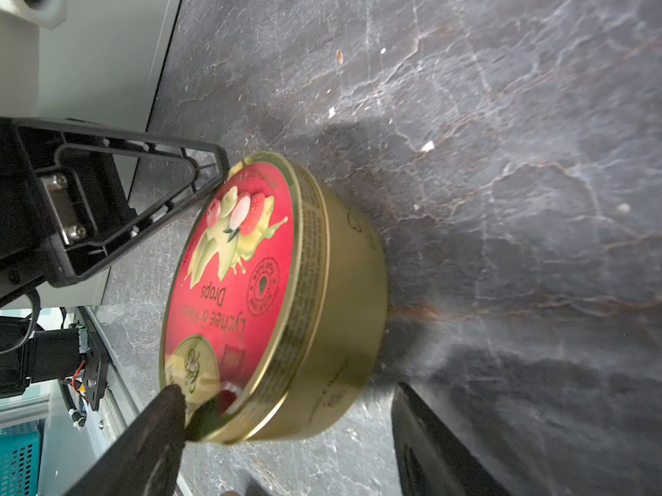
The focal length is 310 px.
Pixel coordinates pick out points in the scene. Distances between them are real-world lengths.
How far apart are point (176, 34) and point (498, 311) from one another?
0.35 metres

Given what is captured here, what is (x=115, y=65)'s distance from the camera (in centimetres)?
27.0

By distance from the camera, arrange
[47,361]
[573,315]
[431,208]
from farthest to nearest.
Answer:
1. [47,361]
2. [431,208]
3. [573,315]

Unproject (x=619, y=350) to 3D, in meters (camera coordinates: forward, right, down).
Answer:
(0.087, 0.068, 0.023)

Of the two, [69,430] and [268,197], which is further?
[69,430]

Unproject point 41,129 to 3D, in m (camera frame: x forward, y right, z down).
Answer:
(0.106, -0.115, -0.044)

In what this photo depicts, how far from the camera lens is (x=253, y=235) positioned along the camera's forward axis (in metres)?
0.10

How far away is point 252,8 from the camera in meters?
0.20

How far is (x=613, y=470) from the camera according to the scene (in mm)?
87

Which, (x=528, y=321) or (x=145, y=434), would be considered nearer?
(x=145, y=434)

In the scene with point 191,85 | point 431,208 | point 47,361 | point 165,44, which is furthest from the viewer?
point 47,361

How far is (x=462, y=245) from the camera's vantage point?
109 mm

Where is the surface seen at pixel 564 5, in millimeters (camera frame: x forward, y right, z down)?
(95, 65, -65)

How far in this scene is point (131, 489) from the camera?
5.9cm

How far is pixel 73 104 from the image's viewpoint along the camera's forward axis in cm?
26.2

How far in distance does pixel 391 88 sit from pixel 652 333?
10.3 centimetres

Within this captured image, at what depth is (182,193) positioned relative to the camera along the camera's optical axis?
0.427ft

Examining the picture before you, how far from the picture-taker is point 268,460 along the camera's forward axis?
6.41 inches

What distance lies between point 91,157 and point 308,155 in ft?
0.33

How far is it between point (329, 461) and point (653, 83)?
0.511 ft

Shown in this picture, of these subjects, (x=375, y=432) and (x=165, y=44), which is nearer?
(x=375, y=432)

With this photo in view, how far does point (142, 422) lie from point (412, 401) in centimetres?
6.9

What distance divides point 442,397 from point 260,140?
15.2 cm
